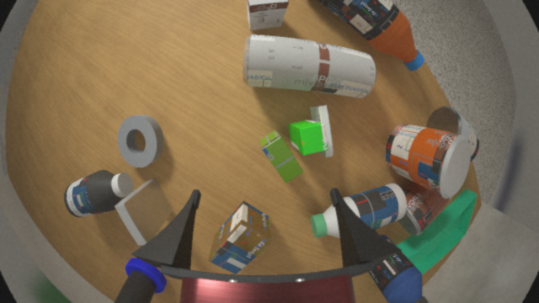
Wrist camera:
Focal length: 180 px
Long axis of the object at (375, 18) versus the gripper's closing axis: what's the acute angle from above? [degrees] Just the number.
35
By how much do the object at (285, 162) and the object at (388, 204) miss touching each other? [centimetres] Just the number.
6.9
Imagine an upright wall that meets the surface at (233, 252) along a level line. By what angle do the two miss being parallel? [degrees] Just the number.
90
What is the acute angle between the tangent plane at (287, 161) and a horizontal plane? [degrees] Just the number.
0
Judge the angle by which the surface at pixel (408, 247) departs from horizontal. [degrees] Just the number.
90
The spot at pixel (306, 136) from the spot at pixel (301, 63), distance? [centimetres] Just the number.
6.5
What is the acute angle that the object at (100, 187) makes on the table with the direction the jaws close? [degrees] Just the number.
15
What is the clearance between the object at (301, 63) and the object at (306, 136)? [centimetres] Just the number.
3.1
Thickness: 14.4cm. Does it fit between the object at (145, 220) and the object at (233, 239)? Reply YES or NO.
NO
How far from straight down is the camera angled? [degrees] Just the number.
14
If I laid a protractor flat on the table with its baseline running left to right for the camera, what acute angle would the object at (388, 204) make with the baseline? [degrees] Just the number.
9
